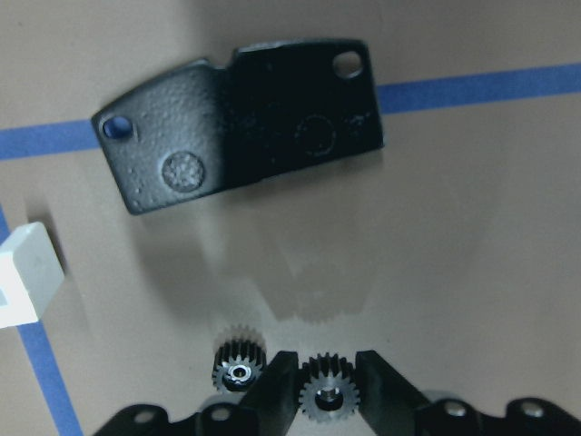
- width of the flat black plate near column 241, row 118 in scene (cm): 3.8
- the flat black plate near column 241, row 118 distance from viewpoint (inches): 5.5
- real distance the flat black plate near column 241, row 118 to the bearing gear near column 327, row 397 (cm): 9.8
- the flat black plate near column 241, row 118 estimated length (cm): 9.1
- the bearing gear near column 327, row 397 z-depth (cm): 14.5
